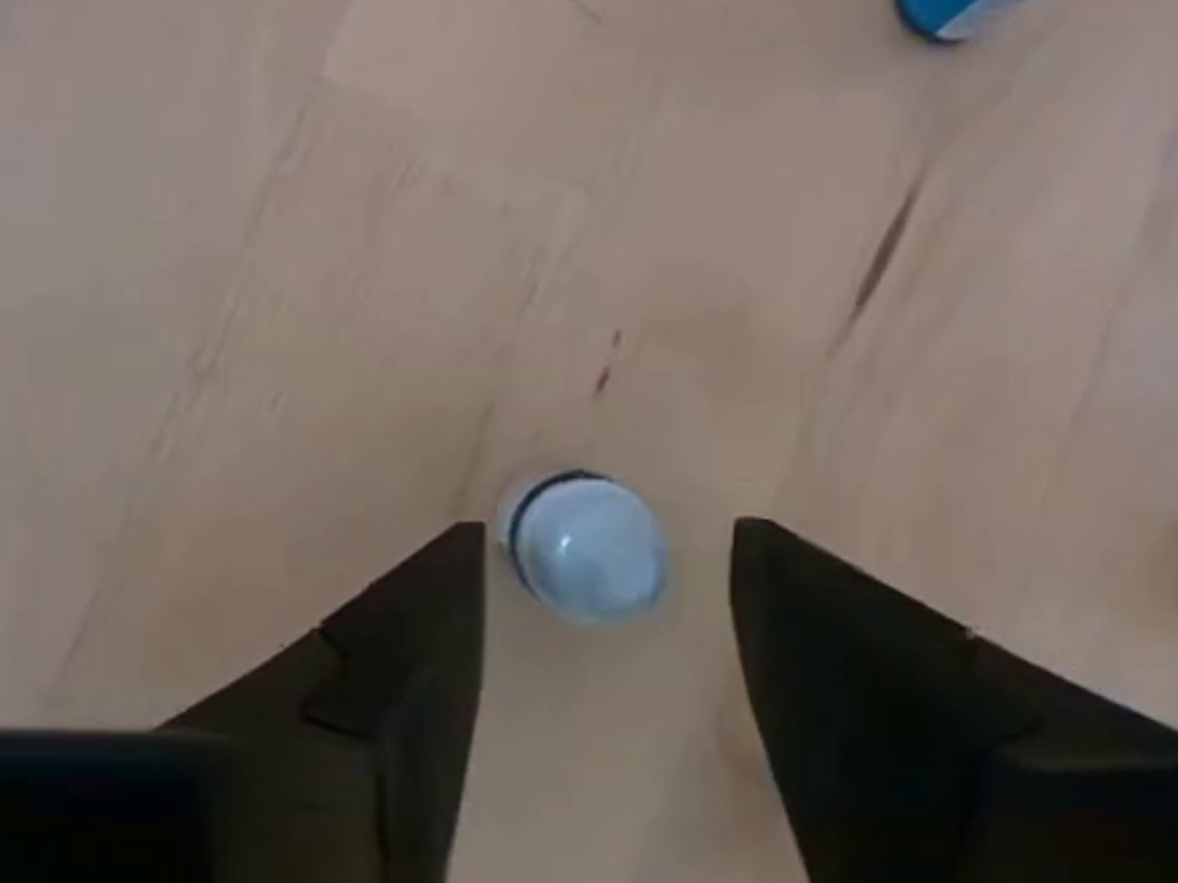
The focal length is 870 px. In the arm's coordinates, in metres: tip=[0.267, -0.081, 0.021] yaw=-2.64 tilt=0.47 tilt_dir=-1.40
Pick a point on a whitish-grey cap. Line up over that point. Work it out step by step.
Whitish-grey cap: pixel (576, 544)
Spot straight below the gripper: (571, 558)
Gap right in the picture ≈ 0.001 m
Gap up in the picture ≈ 0.002 m
Picture right, in the arm's axes = (cos(yaw), sin(yaw)) = (cos(-2.64), sin(-2.64)) = (-0.877, -0.481)
Picture up, in the arm's axes = (-sin(yaw), cos(yaw)) = (0.481, -0.877)
Move = gap right × picture right + gap up × picture up = 0.001 × (-0.877, -0.481) + 0.002 × (0.481, -0.877) = (0.000, -0.002) m
Goal = tip + move = (0.267, -0.081) + (0.000, -0.002) = (0.267, -0.083) m
Distance to move = √(0.000² + (-0.002)²) = 0.002 m
Lined up before the move (within 0.02 m)? 0.002 < 0.02, so yes
